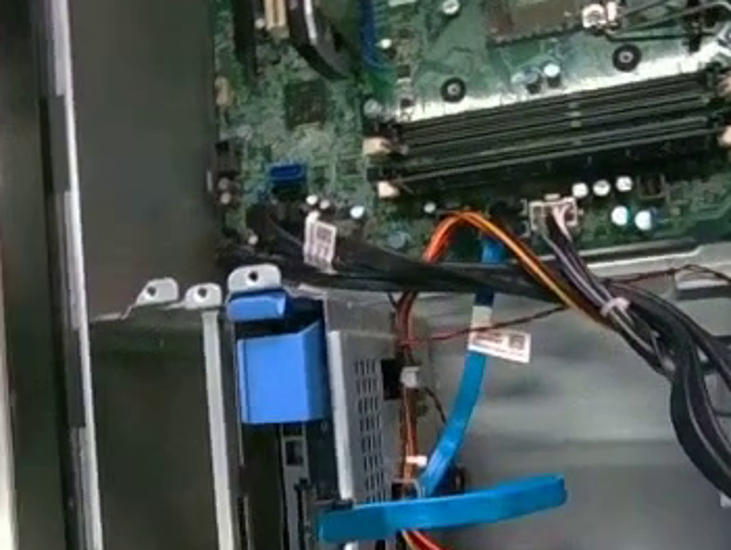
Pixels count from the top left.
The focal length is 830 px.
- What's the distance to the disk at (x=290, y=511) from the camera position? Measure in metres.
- Depth: 0.249 metres.
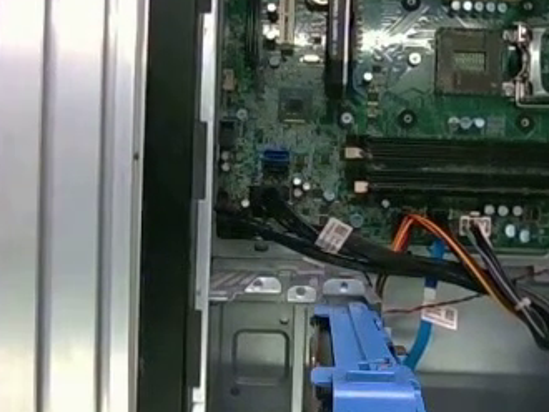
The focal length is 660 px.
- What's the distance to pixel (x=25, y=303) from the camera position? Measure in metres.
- Depth: 0.450 metres.
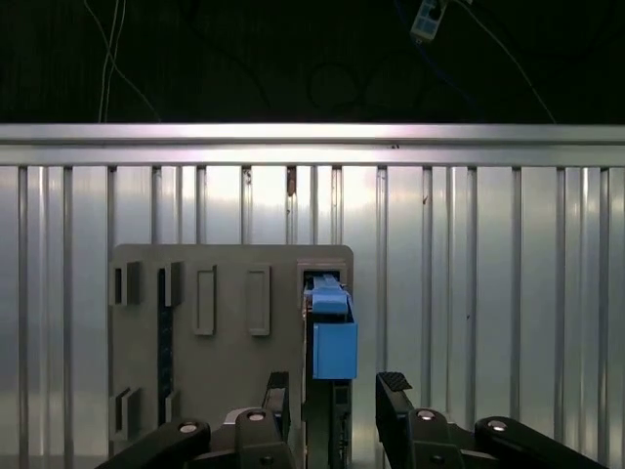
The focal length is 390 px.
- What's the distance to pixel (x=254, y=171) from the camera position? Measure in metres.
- Depth: 0.343 metres.
